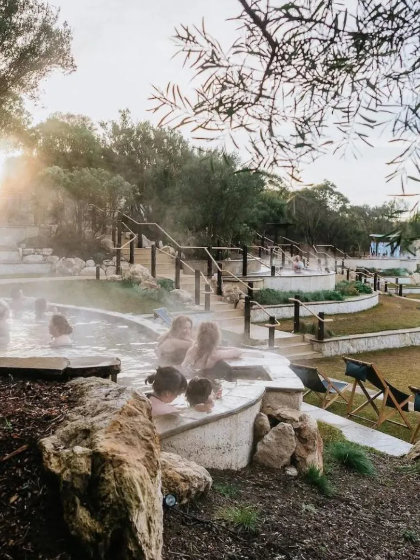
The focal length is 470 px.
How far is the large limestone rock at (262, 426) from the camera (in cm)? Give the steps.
Edges: (259, 412), (260, 440)
True size ≈ 25.3 cm
Apparent size = √((260 − 259)² + (440 − 412)²) = 28 px
Depth = focal length × true size / apparent size = 470 × 25.3 / 28 = 424.7 cm
